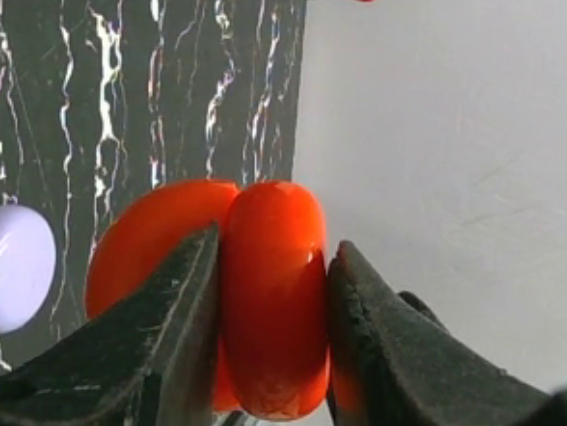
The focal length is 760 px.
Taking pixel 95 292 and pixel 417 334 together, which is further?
pixel 95 292

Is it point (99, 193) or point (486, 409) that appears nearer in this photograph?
point (486, 409)

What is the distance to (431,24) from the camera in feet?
2.42

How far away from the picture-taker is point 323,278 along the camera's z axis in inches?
5.45

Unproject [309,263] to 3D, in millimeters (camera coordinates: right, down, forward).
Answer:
(5, 9, 137)

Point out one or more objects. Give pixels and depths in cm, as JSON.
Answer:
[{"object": "closed purple case", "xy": [2, 265], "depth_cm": 28.0}, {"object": "open red round charging case", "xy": [270, 319], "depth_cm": 13.3}]

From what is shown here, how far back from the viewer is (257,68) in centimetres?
60.6

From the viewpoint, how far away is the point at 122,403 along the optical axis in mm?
69

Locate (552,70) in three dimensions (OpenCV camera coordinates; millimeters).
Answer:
(259, -137, 718)

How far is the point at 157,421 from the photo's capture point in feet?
0.26

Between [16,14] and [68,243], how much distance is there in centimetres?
11.5

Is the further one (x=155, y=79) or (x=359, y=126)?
(x=359, y=126)

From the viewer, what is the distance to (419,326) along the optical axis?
0.10 meters

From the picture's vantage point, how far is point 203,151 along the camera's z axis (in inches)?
20.41

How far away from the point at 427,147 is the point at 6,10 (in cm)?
54.4

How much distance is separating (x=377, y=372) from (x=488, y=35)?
69.8 cm

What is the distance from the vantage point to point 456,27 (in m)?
0.73

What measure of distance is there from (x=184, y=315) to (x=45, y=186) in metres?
0.25
